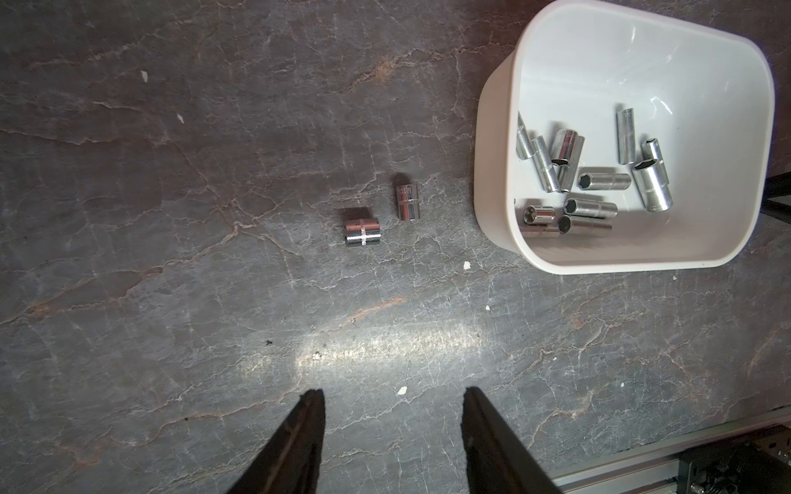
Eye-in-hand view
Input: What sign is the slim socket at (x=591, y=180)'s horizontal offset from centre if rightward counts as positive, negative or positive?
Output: Positive
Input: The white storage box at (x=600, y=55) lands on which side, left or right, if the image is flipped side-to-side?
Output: Left
